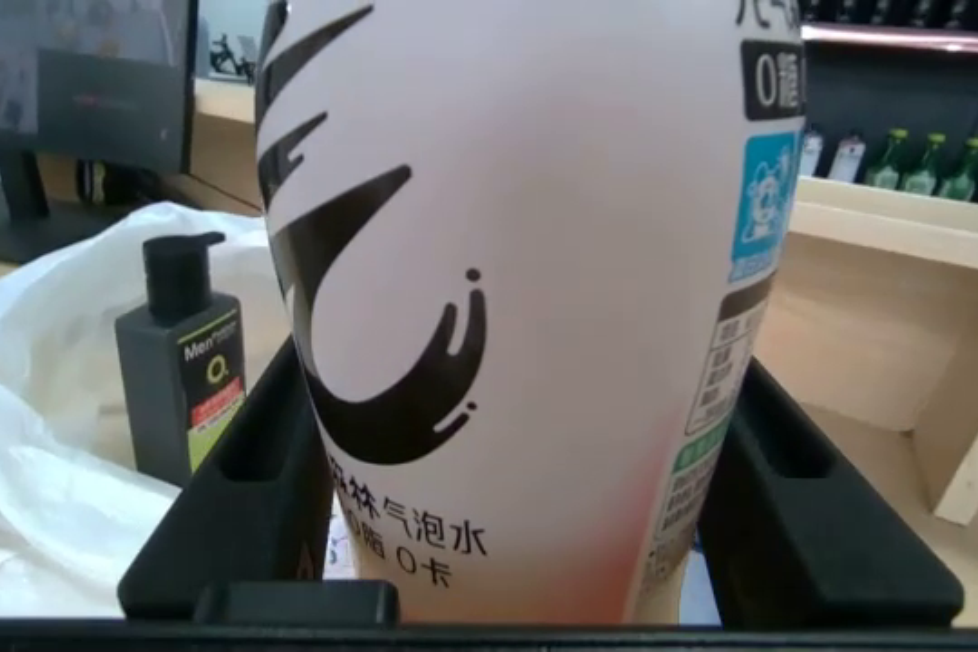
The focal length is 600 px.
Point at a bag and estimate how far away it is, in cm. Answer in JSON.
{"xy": [11, 417], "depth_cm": 28.2}
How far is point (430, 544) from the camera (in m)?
0.076
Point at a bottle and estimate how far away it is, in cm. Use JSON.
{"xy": [518, 288], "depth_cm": 5.8}
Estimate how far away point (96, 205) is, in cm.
72.9
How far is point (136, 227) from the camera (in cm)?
35.2
